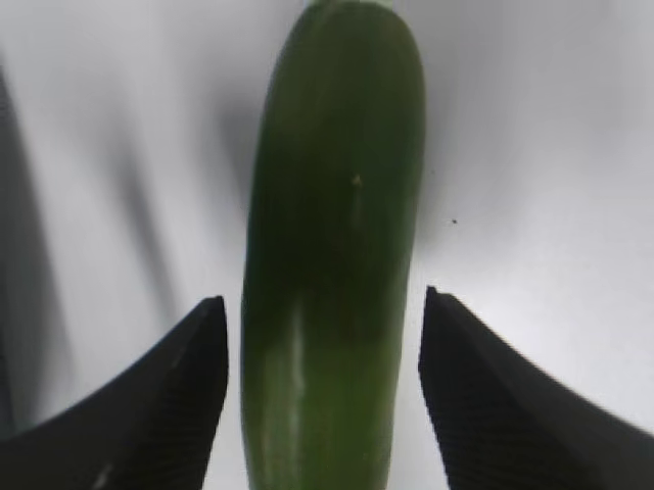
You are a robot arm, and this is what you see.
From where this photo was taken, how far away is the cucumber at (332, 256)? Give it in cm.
11.4 cm.
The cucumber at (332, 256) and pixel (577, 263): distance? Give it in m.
0.082 m.
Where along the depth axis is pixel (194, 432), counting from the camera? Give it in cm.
9.4 cm.
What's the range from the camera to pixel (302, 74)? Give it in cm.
11.3 cm.
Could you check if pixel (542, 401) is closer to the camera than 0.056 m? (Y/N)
N.
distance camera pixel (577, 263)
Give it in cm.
15.0 cm.
